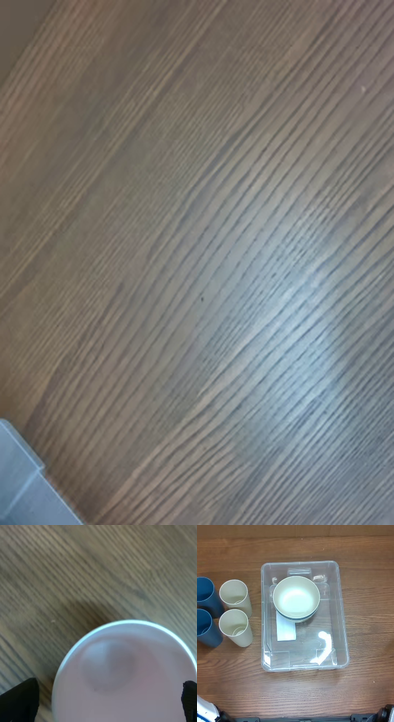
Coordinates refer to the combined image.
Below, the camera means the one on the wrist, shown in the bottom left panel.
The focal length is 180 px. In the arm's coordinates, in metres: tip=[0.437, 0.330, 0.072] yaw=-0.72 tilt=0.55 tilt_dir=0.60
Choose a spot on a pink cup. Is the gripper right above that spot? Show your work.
Pink cup: pixel (125, 672)
Where the gripper would land: (100, 666)
Error right in the image ~ 0.024 m
Error up in the image ~ -0.007 m
Image right, in the arm's axes = (cos(yaw), sin(yaw)) = (cos(-0.72), sin(-0.72)) = (0.752, -0.659)
Image up, in the arm's axes = (-sin(yaw), cos(yaw)) = (0.659, 0.752)
Move = error right * image right + error up * image up = 0.024 * (0.752, -0.659) + (-0.007) * (0.659, 0.752) = (0.013, -0.021) m
Goal = tip + move = (0.437, 0.330) + (0.013, -0.021) = (0.450, 0.309) m
Length of the move = sqrt(0.013**2 + (-0.021)**2) = 0.025 m
Lined up (within 0.02 m)? 0.025 >= 0.02, so no
